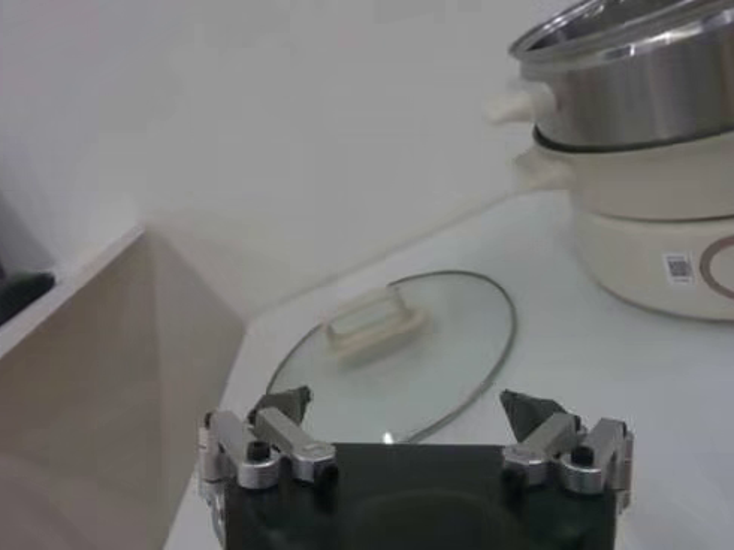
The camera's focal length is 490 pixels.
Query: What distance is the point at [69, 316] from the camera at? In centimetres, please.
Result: 76
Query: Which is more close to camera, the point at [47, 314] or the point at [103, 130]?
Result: point at [47, 314]
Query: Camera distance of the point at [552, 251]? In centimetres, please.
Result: 52
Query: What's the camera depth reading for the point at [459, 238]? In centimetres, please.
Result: 65
